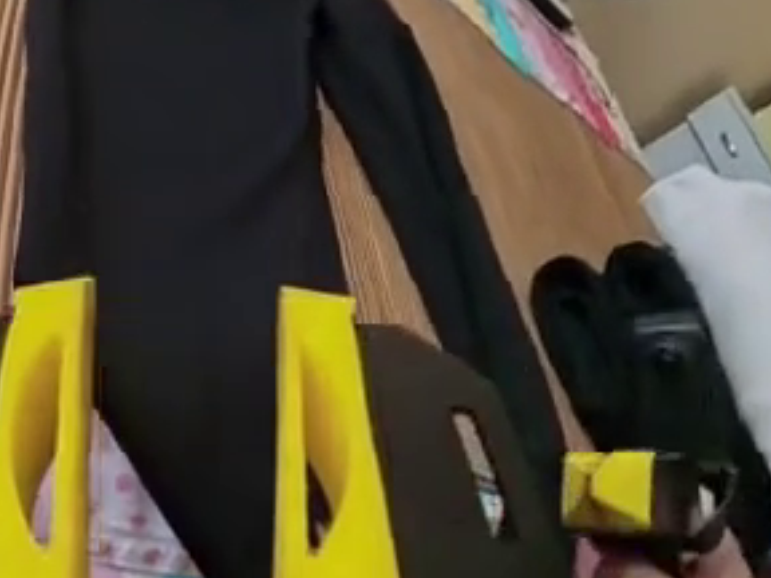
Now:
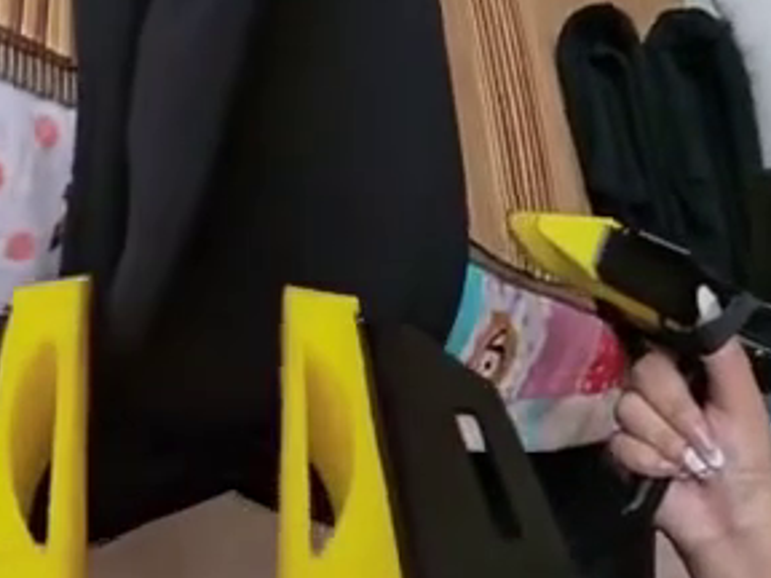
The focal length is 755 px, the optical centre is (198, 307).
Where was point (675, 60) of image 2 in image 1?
[629, 287]
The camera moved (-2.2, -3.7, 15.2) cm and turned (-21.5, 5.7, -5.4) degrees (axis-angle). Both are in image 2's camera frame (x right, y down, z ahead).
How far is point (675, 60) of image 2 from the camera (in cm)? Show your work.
Match in image 1: (629, 287)
Lens distortion: too large to triangulate
Depth by eye ≈ 56.6 cm
